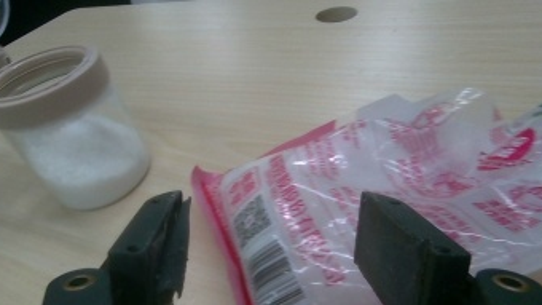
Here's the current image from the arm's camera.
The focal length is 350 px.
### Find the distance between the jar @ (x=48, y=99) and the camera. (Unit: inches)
Approx. 7.6 inches

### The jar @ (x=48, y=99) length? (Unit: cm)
Approx. 11.1 centimeters

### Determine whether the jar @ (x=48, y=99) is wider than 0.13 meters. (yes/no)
No

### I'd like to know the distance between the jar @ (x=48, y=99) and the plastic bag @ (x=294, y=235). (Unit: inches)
Approx. 6.1 inches

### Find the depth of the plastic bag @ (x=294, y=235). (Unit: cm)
Approx. 14.5 centimeters

